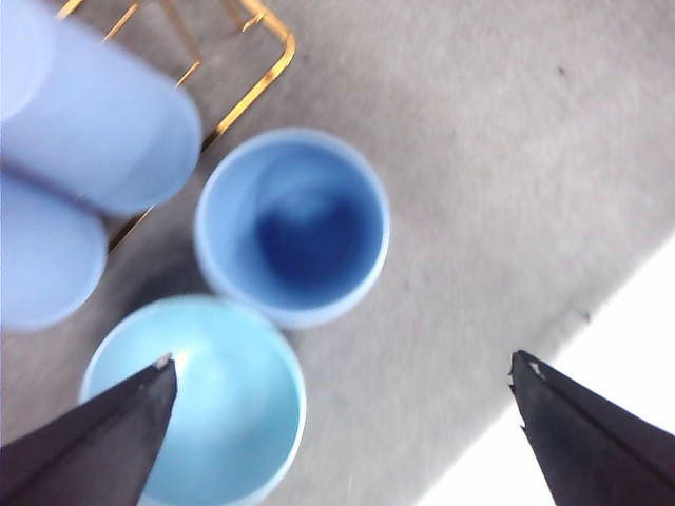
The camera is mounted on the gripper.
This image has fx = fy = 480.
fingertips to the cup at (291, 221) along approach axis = 8 inches
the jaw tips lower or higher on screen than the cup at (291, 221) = lower
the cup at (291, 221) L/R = left
